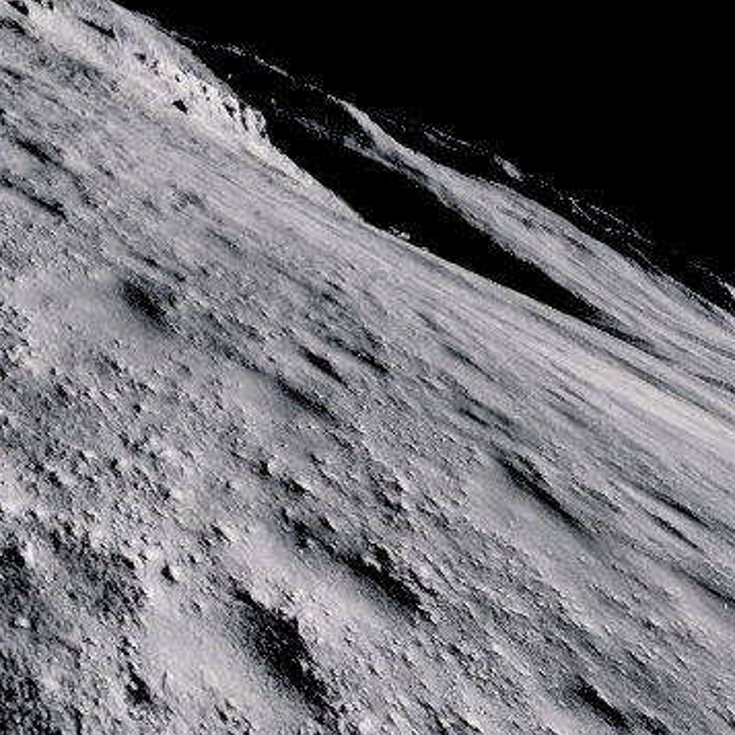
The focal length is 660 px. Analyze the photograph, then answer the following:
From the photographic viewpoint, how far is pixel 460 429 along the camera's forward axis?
719cm

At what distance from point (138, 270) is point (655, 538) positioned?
5910mm

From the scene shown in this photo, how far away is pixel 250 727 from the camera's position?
248 centimetres

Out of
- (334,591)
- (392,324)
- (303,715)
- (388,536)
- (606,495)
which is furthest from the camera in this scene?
(392,324)

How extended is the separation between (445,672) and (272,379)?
10.0 ft

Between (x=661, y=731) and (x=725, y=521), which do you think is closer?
(x=661, y=731)

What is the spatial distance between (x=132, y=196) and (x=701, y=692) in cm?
885

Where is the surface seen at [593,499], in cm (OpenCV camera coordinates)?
(228, 136, 721)

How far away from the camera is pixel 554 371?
46.4ft

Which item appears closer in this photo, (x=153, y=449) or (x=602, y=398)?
(x=153, y=449)

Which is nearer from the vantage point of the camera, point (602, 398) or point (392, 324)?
point (392, 324)

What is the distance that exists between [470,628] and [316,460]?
158 cm

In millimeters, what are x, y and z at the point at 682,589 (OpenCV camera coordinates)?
(2655, 1920, 6130)

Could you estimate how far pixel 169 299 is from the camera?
6.37m

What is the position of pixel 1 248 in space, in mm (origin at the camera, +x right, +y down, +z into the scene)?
(-3255, -1061, 5438)

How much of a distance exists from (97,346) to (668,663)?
4562 millimetres

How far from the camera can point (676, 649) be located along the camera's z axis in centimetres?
503

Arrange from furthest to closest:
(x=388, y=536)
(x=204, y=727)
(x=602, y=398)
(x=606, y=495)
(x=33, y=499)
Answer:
(x=602, y=398)
(x=606, y=495)
(x=388, y=536)
(x=33, y=499)
(x=204, y=727)

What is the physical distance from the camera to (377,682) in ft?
10.2

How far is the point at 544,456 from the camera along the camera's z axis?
7.77 metres

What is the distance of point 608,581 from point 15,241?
19.3 ft

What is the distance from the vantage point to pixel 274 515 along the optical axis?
12.9 ft

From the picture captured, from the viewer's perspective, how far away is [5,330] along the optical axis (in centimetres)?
425
